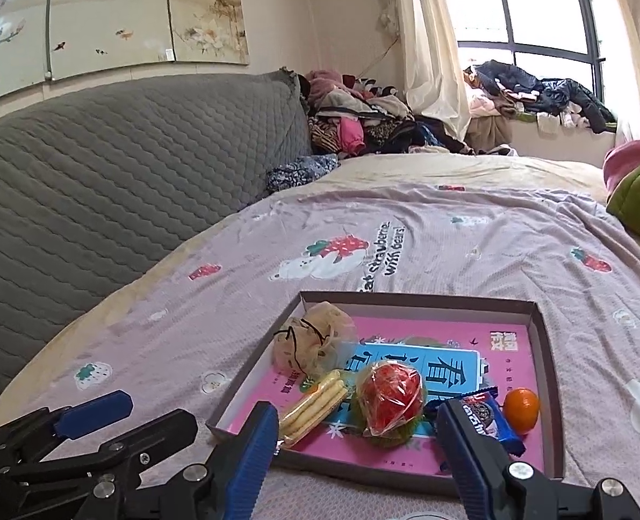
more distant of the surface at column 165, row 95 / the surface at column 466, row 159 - The surface at column 466, row 159.
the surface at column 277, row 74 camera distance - 1654 mm.
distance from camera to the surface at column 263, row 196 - 1312 mm.
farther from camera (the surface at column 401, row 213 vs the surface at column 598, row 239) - The surface at column 401, row 213.
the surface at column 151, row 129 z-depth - 861 mm.
